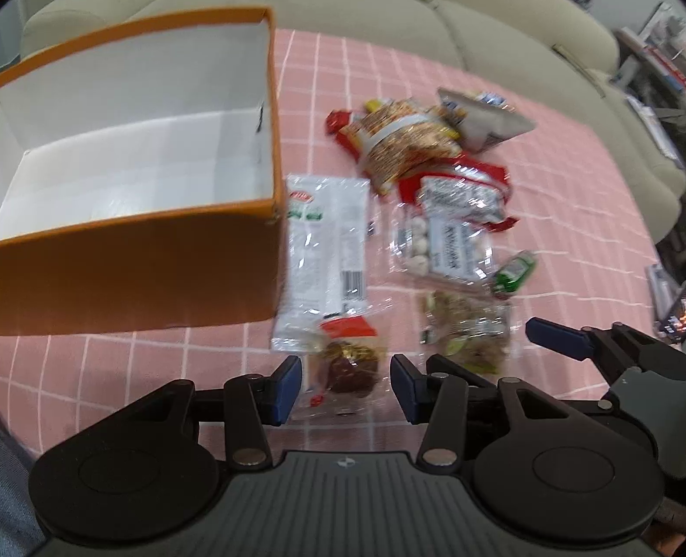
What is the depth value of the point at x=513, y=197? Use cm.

About 30.8 centimeters.

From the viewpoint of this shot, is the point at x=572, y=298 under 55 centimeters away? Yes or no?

Yes.

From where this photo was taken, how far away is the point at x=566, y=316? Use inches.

About 10.1 inches.

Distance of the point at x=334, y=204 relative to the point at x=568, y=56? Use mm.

About 1232 millimeters.

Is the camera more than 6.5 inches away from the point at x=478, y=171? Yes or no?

Yes.

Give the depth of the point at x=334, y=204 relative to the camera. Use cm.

About 23.8 centimeters.

